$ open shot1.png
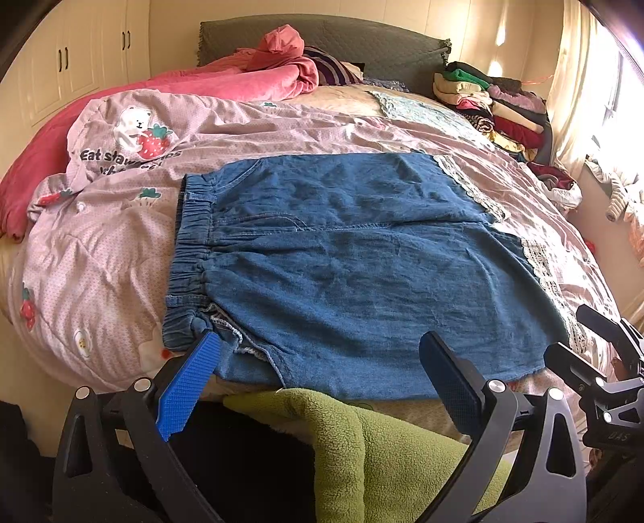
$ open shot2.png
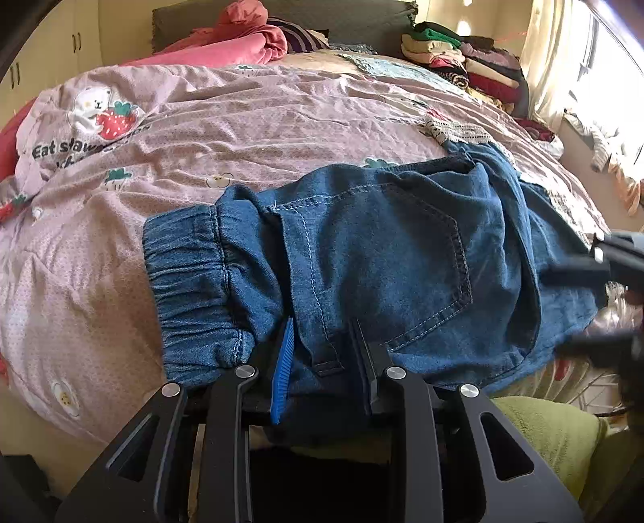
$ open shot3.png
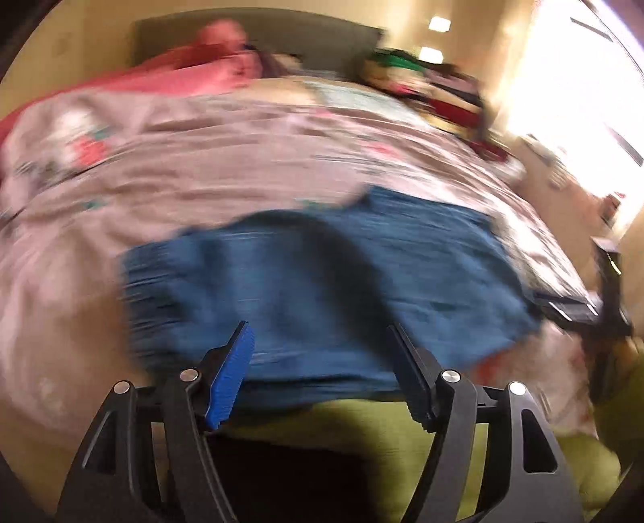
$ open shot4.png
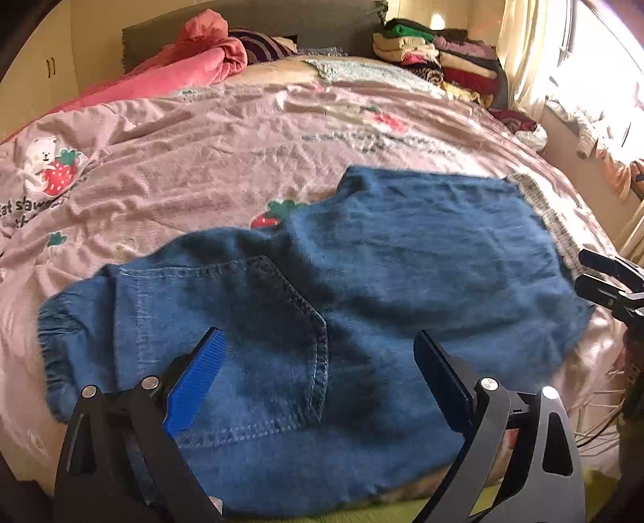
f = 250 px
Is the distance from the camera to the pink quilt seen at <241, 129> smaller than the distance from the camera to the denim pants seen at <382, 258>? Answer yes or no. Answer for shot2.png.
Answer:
no
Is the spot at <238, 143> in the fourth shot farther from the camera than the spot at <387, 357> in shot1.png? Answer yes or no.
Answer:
yes
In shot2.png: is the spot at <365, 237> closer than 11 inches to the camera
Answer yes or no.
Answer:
yes
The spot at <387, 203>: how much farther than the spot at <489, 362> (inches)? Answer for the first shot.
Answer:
4.3
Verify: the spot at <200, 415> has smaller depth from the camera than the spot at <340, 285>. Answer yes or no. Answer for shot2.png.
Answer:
yes
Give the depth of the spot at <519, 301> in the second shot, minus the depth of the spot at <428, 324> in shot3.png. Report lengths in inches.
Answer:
-2.5
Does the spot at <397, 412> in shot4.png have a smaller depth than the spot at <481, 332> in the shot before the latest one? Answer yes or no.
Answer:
yes
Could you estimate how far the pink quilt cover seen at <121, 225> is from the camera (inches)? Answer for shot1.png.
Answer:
9.3
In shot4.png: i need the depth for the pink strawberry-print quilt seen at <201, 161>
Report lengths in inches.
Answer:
9.4
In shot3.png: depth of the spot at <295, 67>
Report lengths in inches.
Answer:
55.9
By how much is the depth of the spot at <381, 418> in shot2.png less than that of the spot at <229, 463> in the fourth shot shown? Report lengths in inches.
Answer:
0.8
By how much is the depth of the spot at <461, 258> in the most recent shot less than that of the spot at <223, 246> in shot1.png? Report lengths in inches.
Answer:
2.4
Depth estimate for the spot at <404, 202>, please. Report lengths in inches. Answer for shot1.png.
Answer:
11.6
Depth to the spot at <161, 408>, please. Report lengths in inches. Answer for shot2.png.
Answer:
2.1
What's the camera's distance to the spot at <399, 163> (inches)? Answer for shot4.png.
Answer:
10.0
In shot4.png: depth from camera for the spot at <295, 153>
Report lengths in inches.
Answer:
9.9
